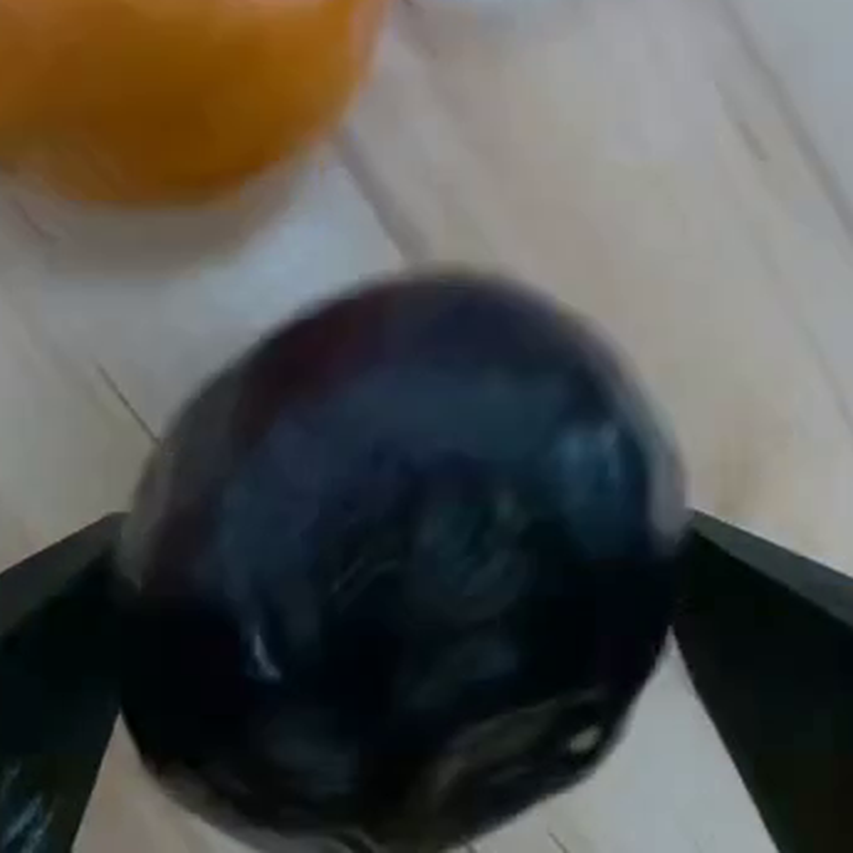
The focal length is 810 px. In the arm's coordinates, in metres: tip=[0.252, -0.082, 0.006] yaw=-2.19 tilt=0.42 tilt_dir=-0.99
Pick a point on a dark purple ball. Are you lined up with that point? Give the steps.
Dark purple ball: at (399, 557)
Where the gripper would land: (407, 555)
Gap right in the picture ≈ -0.009 m
Gap up in the picture ≈ 0.004 m
Picture right, in the arm's axes = (cos(yaw), sin(yaw)) = (cos(-2.19), sin(-2.19)) = (-0.580, -0.814)
Picture up, in the arm's axes = (-sin(yaw), cos(yaw)) = (0.814, -0.580)
Move = gap right × picture right + gap up × picture up = -0.009 × (-0.580, -0.814) + 0.004 × (0.814, -0.580) = (0.008, 0.005) m
New position = tip + move = (0.252, -0.082) + (0.008, 0.005) = (0.260, -0.077) m
Length of the move = √(0.008² + 0.005²) = 0.009 m
Lined up (within 0.02 m)? 0.009 < 0.02, so yes
